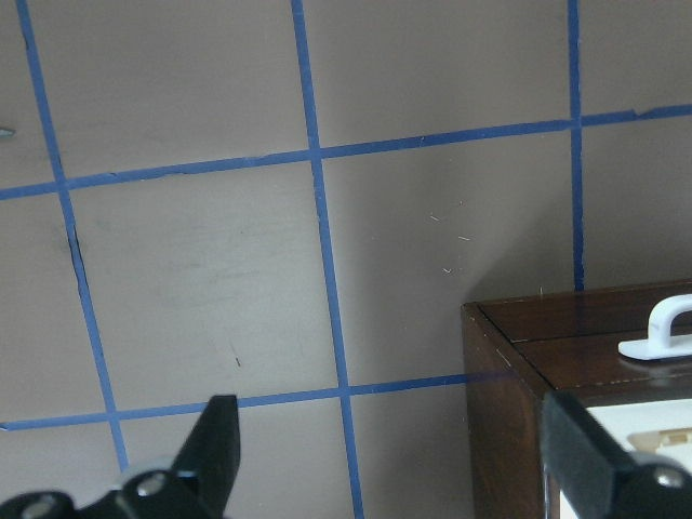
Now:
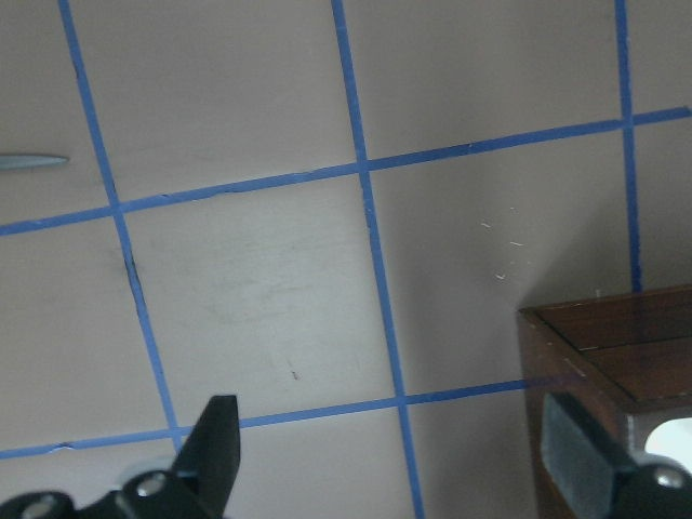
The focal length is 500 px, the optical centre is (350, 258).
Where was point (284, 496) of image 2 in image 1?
hidden
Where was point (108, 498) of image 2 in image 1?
on the gripper
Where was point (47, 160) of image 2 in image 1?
out of view
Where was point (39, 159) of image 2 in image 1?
out of view
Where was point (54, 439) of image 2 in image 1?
out of view
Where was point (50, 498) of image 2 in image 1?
on the gripper
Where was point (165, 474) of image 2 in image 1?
on the gripper
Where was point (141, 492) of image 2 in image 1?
on the gripper
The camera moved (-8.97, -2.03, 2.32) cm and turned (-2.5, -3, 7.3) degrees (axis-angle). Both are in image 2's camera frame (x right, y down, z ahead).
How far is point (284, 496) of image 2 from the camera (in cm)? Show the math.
In image 1: hidden, so can't triangulate
Depth by eye ≈ 51.8 cm
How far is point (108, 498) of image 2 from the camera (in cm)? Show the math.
In image 1: it moves with the camera, so can't triangulate
Depth by eye ≈ 9.4 cm
